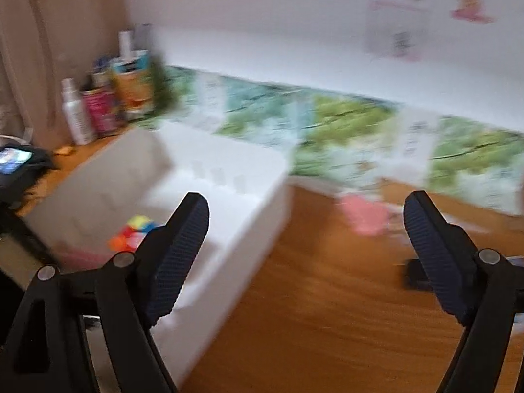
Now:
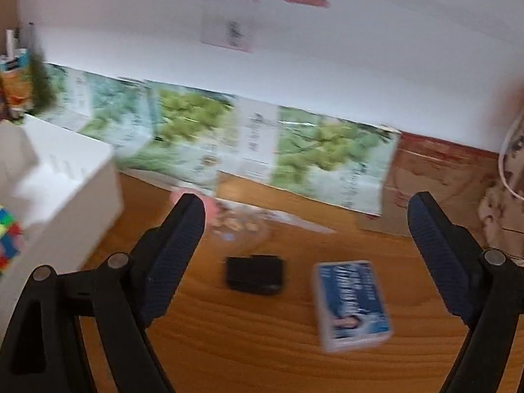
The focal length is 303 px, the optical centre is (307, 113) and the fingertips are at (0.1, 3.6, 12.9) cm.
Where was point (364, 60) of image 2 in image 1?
[520, 74]
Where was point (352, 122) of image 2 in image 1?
[503, 130]
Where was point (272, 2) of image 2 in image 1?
[441, 16]
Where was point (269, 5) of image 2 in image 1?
[438, 18]
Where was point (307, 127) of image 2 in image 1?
[464, 134]
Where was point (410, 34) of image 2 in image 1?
out of view
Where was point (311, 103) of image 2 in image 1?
[472, 112]
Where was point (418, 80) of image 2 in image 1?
out of view
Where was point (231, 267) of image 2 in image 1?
[412, 269]
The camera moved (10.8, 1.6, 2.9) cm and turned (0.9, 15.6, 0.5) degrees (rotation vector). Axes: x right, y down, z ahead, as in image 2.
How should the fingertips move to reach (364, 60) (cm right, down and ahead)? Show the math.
Match in image 1: (520, 74)
Lens distortion: too large to triangulate
Depth ≈ 34.5 cm
Right of the camera ≈ 6.7 cm
Down from the camera ≈ -6.2 cm
Offset = (right, down, depth) − fingertips = (6.7, -6.2, 34.5) − (0.1, 3.6, 12.9) = (6.6, -9.8, 21.6) cm
Would the fingertips close on that exact spot? no
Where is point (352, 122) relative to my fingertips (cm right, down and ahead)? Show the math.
Match in image 1: (503, 130)
Lens distortion: too large to triangulate
Depth ≈ 37.6 cm
Right of the camera = (x − centre x) × depth ÷ focal length = (352 − 307) × 37.6 ÷ 303 = 5.6 cm
Down from the camera = (y − centre y) × depth ÷ focal length = (122 − 113) × 37.6 ÷ 303 = 1.1 cm
Offset = (right, down, depth) − fingertips = (5.6, 1.1, 37.6) − (0.1, 3.6, 12.9) = (5.5, -2.5, 24.7) cm
Would the fingertips close on that exact spot? no
